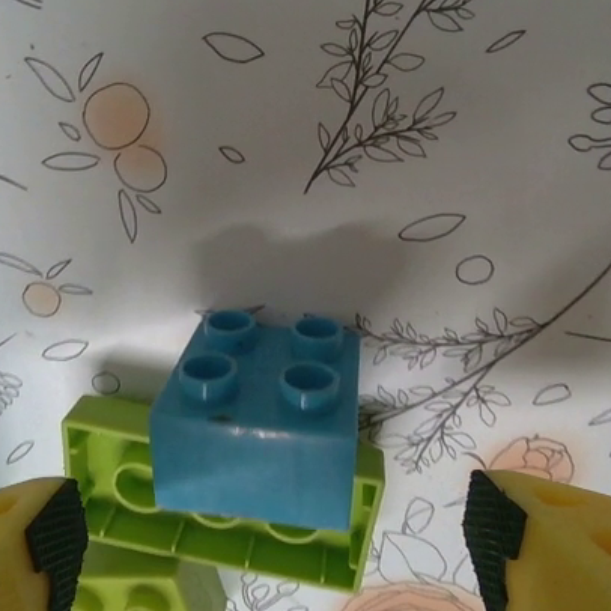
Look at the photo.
[request] Ranked by vertical place in the image, with rank 1 nearest the top edge, which of the small blue brick at pixel (261,428) or the upturned lime brick at pixel (234,533) has the higher-numbered rank?
[reply] The upturned lime brick.
[request] In pixel coordinates with the origin at the top-left and y increasing downward, which has the larger y value: the small blue brick at pixel (261,428) or the upturned lime brick at pixel (234,533)?
[reply] The upturned lime brick.
[request] If the camera may only move in a straight line, which of the upturned lime brick at pixel (234,533) or the small blue brick at pixel (261,428) is the longer trip to bump?
[reply] The upturned lime brick.
